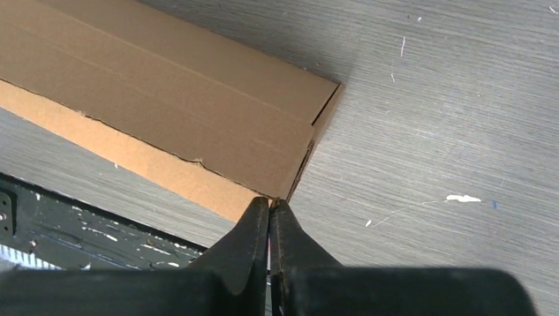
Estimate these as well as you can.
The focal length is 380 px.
The paper box at (127, 92) has a depth from the camera of 176 millimetres.
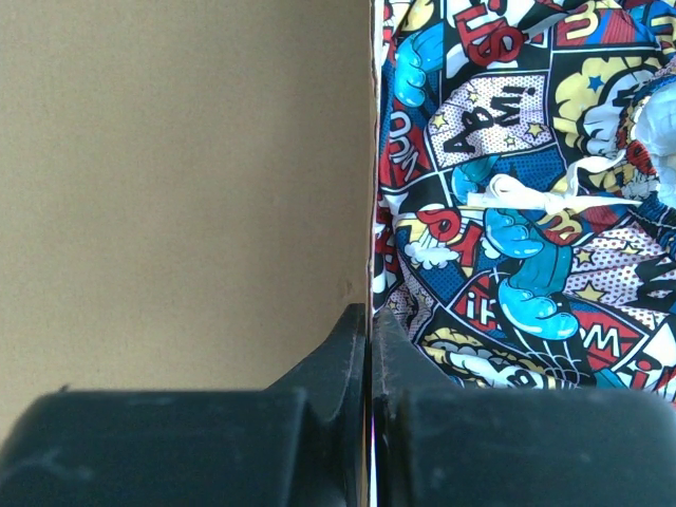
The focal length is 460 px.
The paper box at (144, 158) has a depth from the camera of 186 millimetres.
